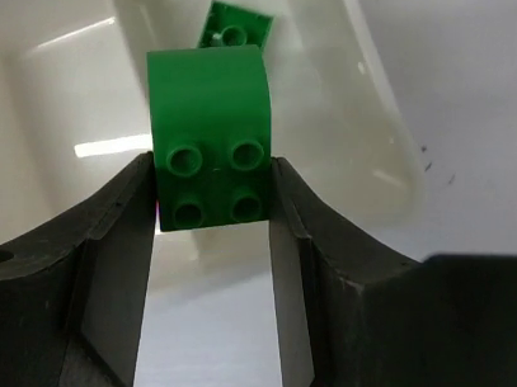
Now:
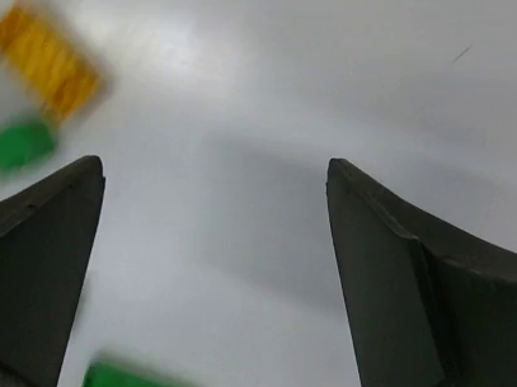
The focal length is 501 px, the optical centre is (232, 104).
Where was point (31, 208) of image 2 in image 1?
on the gripper
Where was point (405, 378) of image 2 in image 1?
on the gripper
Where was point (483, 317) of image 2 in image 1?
on the gripper
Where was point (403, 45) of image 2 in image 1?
hidden
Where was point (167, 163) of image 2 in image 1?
out of view
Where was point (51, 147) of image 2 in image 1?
out of view
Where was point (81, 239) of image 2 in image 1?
on the gripper
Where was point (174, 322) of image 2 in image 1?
out of view
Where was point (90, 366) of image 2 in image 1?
out of view
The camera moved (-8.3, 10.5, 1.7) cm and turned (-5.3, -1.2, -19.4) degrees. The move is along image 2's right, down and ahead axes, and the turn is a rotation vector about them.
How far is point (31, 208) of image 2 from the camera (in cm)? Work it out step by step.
Match in image 1: it moves with the camera, so can't triangulate
Depth by eye: about 10.0 cm
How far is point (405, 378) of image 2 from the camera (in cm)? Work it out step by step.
Match in image 1: it moves with the camera, so can't triangulate
Depth by eye: about 8.2 cm
